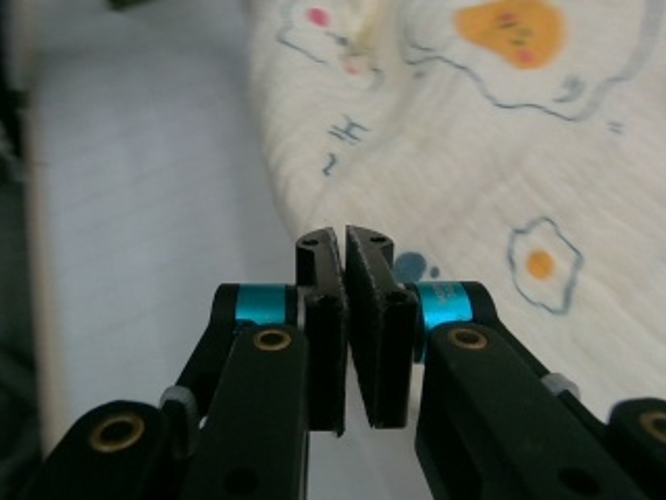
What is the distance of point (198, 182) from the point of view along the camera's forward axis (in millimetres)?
221

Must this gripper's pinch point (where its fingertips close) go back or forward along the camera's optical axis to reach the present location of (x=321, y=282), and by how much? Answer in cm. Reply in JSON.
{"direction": "back", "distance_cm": 3.0}

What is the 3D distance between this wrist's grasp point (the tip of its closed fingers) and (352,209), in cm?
7.2

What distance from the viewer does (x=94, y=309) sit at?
0.611 ft

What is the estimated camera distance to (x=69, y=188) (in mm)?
227

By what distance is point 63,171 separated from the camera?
0.23m

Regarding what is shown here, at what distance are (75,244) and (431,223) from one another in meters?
0.16

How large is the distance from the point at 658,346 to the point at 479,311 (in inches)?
4.76

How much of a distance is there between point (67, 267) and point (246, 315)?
0.16 m

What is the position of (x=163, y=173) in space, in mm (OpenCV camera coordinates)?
(-87, -39, 226)

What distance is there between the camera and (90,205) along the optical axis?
219mm

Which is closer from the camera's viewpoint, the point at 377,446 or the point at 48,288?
the point at 377,446

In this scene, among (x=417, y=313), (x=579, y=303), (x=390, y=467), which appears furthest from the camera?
(x=579, y=303)

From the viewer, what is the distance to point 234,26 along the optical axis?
292 mm

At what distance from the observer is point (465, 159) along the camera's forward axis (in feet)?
0.64

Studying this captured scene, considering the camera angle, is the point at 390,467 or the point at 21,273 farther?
the point at 21,273

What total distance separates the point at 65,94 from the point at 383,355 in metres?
0.29

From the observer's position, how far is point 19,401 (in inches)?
11.19

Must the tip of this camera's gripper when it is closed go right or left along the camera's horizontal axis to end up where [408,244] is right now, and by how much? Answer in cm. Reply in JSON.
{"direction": "right", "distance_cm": 3.0}

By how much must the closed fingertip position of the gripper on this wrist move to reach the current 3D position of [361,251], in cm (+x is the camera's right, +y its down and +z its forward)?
(0.7, -0.6, -2.2)

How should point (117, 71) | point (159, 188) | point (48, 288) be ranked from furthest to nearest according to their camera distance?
point (117, 71)
point (159, 188)
point (48, 288)

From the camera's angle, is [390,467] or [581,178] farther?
[581,178]

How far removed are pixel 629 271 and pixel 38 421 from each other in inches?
13.44

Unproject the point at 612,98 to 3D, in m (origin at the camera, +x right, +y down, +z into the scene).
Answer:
(0.130, -0.070, 0.222)

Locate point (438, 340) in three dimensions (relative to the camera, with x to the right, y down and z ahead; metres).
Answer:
(0.015, 0.013, 0.069)

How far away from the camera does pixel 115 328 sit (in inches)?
7.12

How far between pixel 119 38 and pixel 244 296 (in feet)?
0.98
